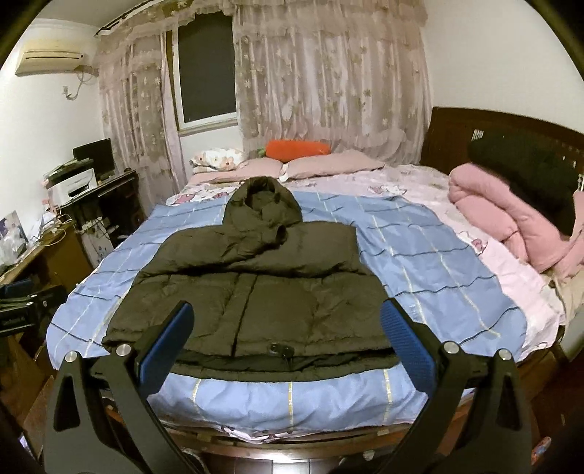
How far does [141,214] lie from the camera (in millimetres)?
1860

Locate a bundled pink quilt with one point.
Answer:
(511, 219)

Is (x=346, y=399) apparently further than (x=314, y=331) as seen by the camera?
No

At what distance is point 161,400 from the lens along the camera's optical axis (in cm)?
26.4

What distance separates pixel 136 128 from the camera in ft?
4.828

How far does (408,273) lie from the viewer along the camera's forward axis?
0.503 metres

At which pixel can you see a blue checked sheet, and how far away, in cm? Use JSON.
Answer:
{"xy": [420, 255], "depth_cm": 56.8}

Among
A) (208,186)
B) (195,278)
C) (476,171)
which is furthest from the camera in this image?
(208,186)

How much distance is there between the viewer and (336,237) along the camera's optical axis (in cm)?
57.6

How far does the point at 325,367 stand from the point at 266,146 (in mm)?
1644

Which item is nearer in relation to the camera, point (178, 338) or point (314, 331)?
point (178, 338)

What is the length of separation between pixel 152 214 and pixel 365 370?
119.1 centimetres

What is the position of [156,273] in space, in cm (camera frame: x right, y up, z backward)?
(-35.1, -9.6, -51.8)

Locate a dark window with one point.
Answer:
(206,69)

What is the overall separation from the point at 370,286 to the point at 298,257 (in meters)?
0.178

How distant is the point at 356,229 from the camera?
0.718m

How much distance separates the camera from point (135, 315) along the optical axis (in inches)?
14.52

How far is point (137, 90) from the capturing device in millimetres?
1295

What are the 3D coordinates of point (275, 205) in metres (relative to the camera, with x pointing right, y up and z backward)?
(-0.045, 0.106, -0.739)

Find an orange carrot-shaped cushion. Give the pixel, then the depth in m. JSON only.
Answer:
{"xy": [295, 148], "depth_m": 1.593}

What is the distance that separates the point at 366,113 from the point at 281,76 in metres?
0.737
